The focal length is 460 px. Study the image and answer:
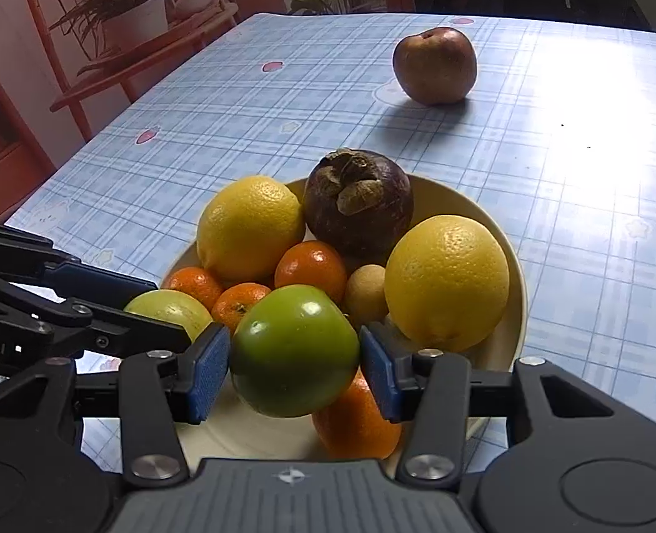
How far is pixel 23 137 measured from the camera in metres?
0.795

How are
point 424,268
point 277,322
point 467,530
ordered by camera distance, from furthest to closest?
point 424,268
point 277,322
point 467,530

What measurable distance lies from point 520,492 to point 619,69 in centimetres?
40.5

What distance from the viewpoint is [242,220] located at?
0.239 meters

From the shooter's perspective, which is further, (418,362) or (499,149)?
(499,149)

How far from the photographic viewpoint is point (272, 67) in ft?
1.591

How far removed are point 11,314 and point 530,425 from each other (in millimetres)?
143

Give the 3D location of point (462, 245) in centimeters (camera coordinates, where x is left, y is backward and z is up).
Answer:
(-5.5, -18.6, 0.8)

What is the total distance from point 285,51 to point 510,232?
0.385 metres

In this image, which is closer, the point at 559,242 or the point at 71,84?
the point at 559,242

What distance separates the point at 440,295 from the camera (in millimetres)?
181

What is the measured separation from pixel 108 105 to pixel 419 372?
3.231 ft

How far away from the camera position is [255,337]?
5.31 inches

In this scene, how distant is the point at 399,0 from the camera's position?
109.8 cm

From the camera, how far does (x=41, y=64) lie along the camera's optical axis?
0.741 meters

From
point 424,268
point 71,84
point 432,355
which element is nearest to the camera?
point 432,355

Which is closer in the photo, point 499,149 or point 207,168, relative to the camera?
point 499,149

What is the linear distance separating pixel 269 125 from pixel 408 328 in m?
0.270

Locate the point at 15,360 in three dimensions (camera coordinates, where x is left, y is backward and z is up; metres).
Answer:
(0.096, -0.120, -0.032)

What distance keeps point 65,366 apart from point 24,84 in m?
0.940

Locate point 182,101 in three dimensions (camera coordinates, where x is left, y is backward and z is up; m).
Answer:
(0.166, -0.491, 0.187)

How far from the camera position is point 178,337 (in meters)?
0.184

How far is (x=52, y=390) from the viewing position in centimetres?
7.4
